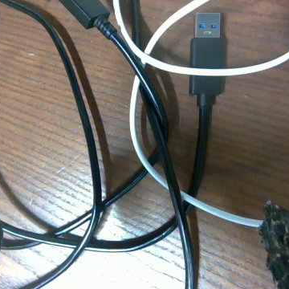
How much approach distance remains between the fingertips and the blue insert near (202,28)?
7.0 centimeters

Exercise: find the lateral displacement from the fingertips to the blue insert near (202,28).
3.7 centimeters right

